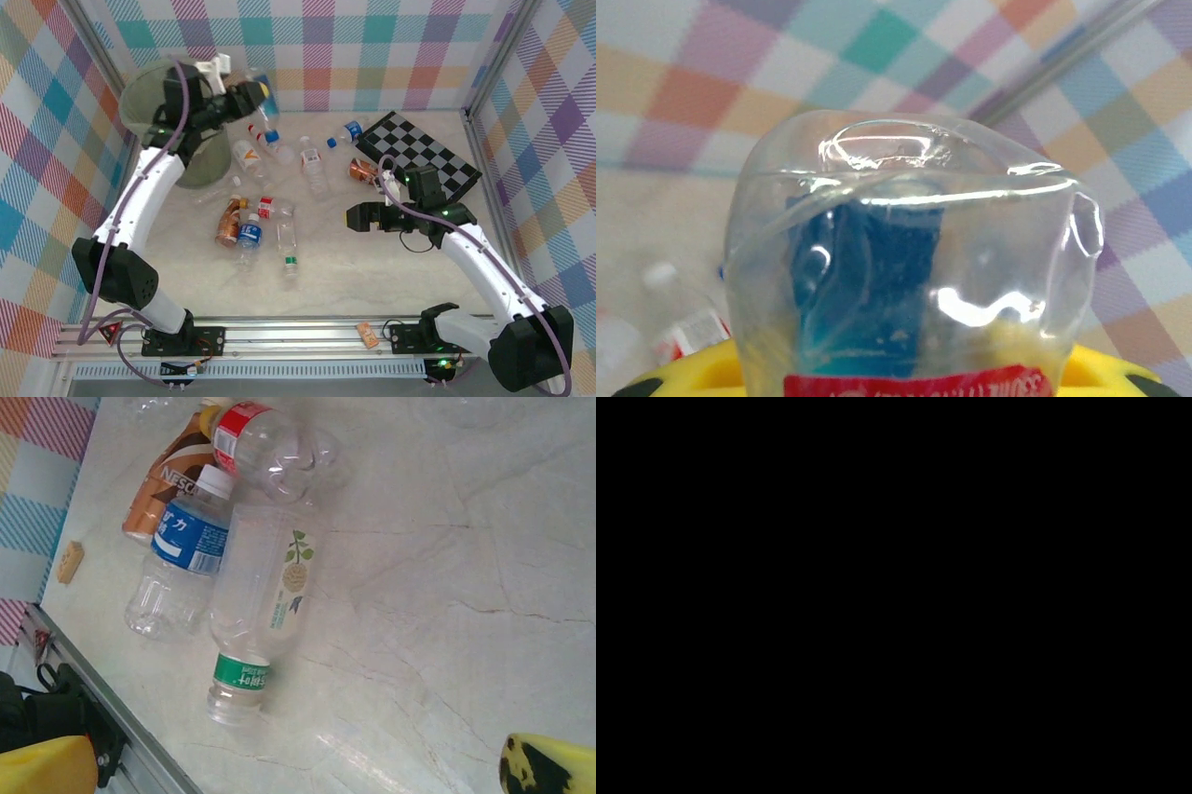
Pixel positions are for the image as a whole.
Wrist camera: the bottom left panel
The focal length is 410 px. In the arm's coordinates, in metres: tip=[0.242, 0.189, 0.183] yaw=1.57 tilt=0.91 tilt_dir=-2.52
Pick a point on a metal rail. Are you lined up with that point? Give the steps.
Metal rail: at (146, 766)
Spot straight below the gripper: (487, 721)
Error right in the image ≈ -0.335 m
Error up in the image ≈ -0.051 m
Image right, in the arm's axes = (cos(yaw), sin(yaw)) = (cos(1.57), sin(1.57)) = (0.001, 1.000)
Image up, in the arm's axes = (-sin(yaw), cos(yaw)) = (-1.000, 0.001)
Move = error right × image right + error up × image up = -0.335 × (0.001, 1.000) + (-0.051) × (-1.000, 0.001) = (0.051, -0.335) m
Target = tip + move = (0.242, 0.189) + (0.051, -0.335) = (0.293, -0.146) m
Distance to move = √(0.051² + (-0.335)²) = 0.339 m
Lined up (within 0.02 m)? 0.339 ≥ 0.02, so no
